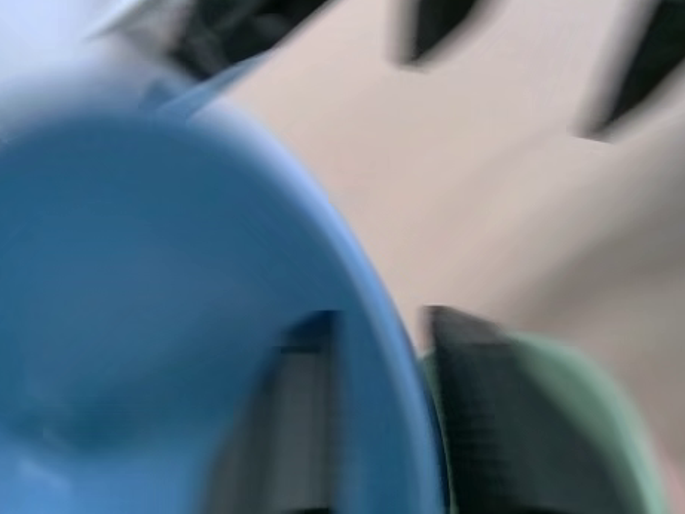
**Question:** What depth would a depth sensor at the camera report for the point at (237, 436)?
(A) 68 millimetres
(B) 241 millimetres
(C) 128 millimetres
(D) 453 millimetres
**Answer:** A

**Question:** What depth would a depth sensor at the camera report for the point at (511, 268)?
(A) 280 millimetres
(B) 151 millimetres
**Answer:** A

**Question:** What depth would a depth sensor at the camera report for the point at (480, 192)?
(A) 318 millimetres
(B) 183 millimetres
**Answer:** A

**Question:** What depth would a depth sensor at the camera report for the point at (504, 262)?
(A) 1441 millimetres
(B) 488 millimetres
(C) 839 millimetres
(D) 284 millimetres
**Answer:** D

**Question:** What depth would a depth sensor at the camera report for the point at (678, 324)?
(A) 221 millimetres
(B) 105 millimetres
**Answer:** A

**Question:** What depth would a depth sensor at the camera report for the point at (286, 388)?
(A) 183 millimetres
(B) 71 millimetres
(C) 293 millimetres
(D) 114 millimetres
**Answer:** B

